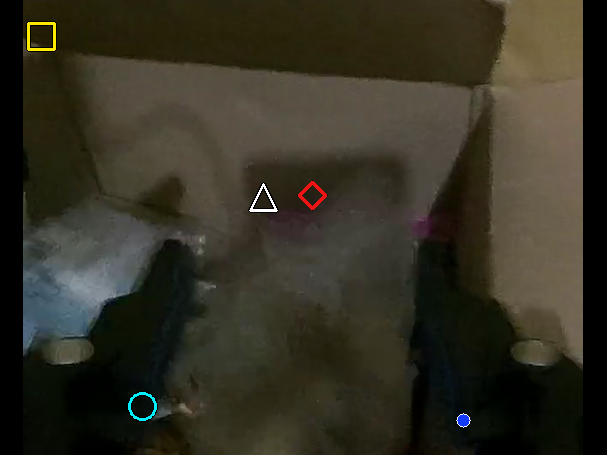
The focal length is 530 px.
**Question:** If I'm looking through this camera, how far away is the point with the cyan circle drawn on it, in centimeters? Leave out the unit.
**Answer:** 7.6

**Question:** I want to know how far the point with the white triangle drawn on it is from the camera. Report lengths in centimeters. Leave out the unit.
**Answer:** 32.8

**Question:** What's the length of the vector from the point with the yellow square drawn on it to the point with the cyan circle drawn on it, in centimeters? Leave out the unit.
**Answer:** 25.5

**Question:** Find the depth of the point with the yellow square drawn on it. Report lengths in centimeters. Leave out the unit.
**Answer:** 25.8

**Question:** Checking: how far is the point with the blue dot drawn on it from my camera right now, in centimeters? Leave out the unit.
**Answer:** 7.5

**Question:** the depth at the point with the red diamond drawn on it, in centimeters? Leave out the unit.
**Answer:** 31.4

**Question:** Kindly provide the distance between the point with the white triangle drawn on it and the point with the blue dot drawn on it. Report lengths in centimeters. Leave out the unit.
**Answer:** 26.2

